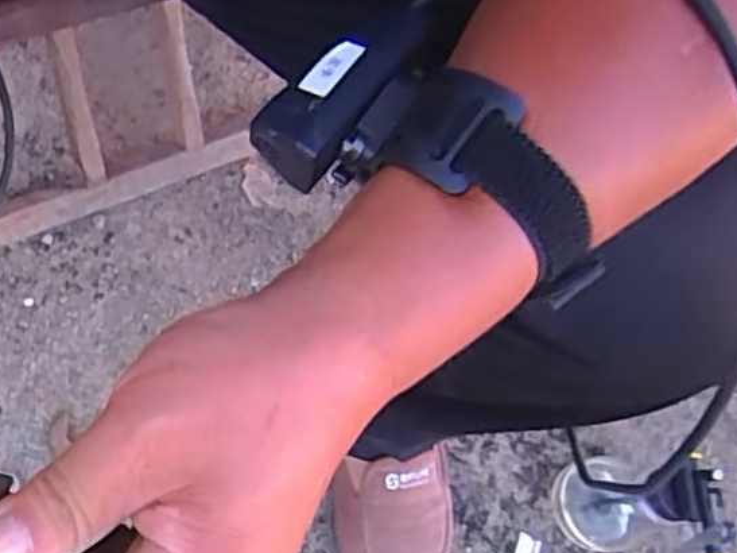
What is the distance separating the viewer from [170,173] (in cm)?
79.2

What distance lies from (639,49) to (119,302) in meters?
0.56

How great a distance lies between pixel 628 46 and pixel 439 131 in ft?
0.20

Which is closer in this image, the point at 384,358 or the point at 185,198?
the point at 384,358

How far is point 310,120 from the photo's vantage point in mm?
303

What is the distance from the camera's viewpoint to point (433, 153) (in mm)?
281

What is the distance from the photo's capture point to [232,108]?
878 millimetres

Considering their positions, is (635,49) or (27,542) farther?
(635,49)

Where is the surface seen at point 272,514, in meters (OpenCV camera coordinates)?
(-0.027, 0.064, 0.227)

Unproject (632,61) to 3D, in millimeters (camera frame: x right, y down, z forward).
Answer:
(76, -65, 287)

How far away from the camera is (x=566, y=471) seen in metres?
0.85

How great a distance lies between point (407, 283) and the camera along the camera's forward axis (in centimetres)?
25.8

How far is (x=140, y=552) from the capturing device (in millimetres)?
226

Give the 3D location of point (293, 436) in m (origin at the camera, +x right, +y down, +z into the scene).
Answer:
(-0.022, 0.044, 0.235)

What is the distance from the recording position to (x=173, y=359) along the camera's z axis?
233mm

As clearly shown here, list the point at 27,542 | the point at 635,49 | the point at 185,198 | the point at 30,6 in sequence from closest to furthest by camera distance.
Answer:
1. the point at 27,542
2. the point at 635,49
3. the point at 30,6
4. the point at 185,198

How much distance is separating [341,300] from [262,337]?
0.090 feet

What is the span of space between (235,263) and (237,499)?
602 mm

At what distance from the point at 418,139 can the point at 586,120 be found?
0.05 meters

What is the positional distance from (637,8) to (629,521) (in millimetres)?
665

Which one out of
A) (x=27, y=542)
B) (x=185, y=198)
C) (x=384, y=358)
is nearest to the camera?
(x=27, y=542)

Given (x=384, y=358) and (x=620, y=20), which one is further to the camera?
(x=620, y=20)

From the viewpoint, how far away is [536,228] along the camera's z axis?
0.929 ft
